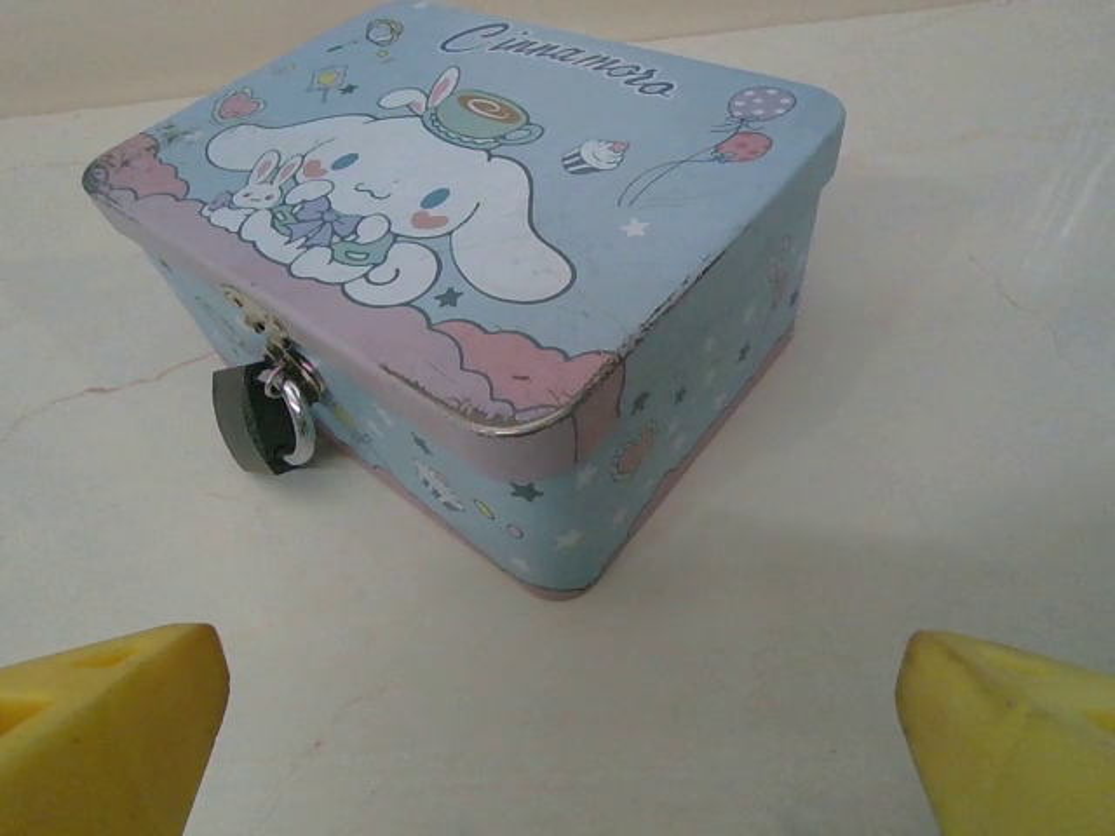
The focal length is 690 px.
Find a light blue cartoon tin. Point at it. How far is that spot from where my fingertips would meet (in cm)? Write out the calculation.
Where the fingertips would meet: pixel (564, 662), depth ≈ 9.4 cm
Light blue cartoon tin: pixel (485, 251), depth ≈ 14.5 cm
Forward = object depth - fingertip depth = 14.5 - 9.4 = 5.1 cm
Right of the fingertips ≈ -1.6 cm
Down from the fingertips ≈ -6.9 cm
Straight-line distance = sqrt(forward^2 + right^2 + down^2) = sqrt(5.1^2 + (-1.6)^2 + (-6.9)^2) = 8.7 cm
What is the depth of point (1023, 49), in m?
0.31
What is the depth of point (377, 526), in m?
0.20
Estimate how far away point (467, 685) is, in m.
0.16
